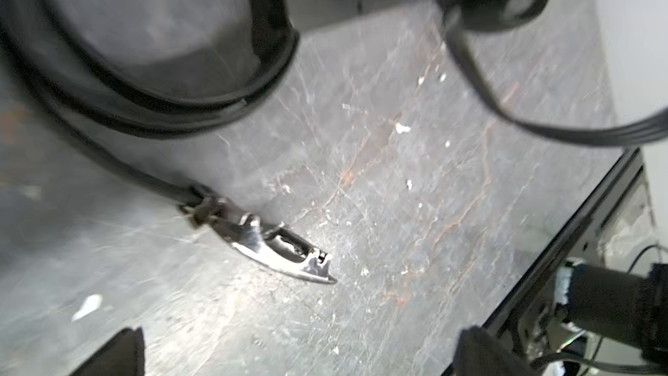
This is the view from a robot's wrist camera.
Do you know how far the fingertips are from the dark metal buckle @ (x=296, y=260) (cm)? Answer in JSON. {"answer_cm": 9.3}
